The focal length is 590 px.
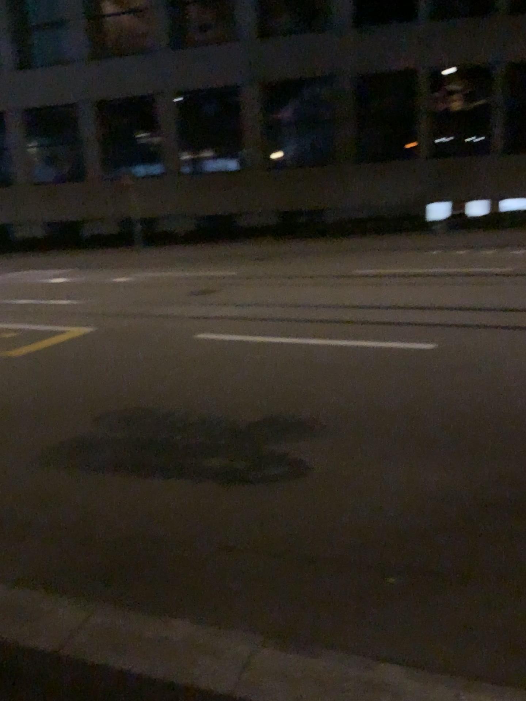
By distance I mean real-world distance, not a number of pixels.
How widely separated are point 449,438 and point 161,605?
228 cm

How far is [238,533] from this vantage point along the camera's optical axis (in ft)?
10.1

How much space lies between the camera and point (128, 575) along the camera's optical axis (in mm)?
2799

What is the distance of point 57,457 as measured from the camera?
4176 mm

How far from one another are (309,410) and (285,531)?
1.68m

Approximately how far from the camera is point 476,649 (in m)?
2.21

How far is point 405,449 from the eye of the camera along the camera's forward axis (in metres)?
3.89

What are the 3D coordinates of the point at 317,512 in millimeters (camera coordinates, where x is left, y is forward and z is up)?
(-308, 3238, -931)

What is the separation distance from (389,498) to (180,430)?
181cm

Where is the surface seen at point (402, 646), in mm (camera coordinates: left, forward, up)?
(-536, 2240, -1155)

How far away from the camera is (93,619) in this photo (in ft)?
7.96

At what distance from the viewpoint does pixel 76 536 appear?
317cm

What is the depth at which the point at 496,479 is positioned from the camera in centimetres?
339

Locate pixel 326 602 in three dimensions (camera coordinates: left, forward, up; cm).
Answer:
(-28, 253, -111)

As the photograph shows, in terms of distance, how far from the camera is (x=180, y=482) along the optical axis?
370 centimetres

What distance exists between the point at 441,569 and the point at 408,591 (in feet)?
0.74

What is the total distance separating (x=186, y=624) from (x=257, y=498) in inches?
43.8
